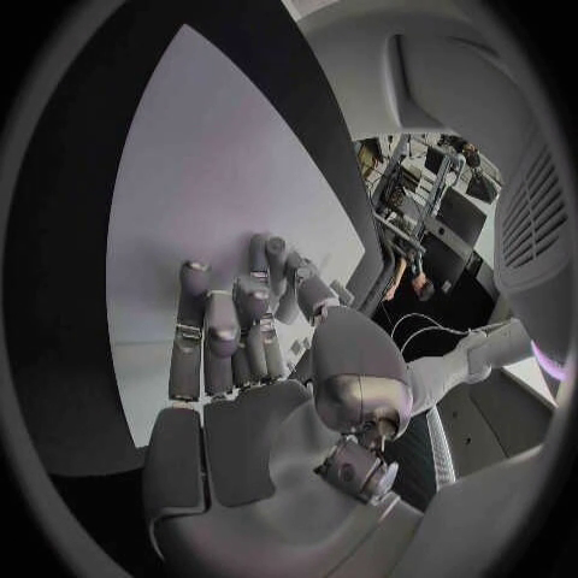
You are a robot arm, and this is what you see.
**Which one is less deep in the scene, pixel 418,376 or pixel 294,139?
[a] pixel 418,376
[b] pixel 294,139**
[b] pixel 294,139

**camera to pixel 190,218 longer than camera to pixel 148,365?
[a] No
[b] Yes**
[a] No

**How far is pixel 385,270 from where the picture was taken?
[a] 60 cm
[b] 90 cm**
[b] 90 cm

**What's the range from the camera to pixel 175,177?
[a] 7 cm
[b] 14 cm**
[a] 7 cm

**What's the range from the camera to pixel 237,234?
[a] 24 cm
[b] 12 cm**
[b] 12 cm

